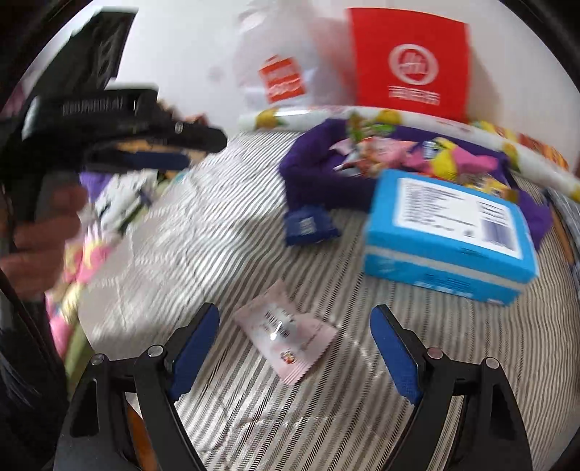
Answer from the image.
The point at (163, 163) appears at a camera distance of 17 cm.
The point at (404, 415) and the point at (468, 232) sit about 14 cm from each other.
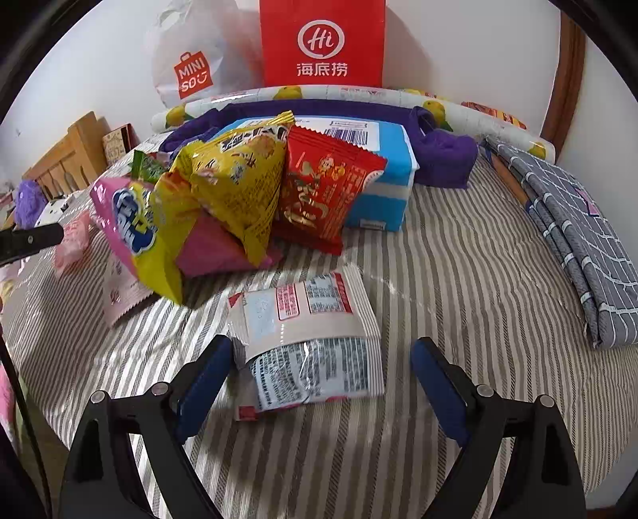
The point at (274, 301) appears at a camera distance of 12 cm.
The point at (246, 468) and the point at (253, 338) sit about 6 cm from each other.
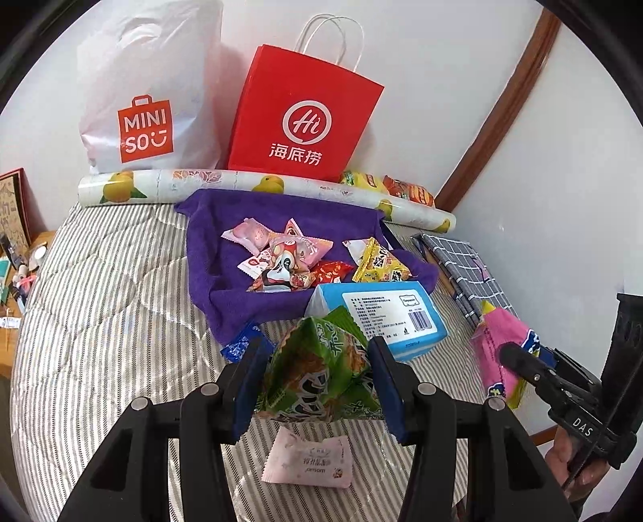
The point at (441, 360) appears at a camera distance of 31 cm.
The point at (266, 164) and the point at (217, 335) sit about 32 cm from each other.
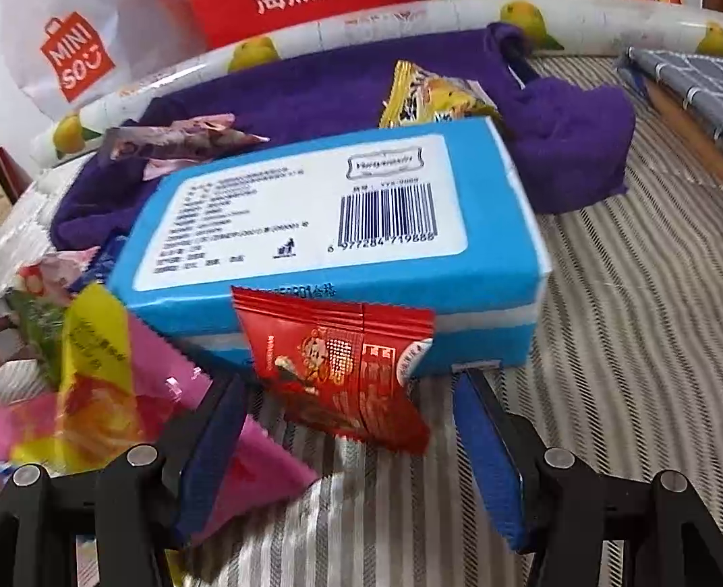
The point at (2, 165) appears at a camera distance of 56 cm.
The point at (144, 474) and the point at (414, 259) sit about 9 cm from each other.
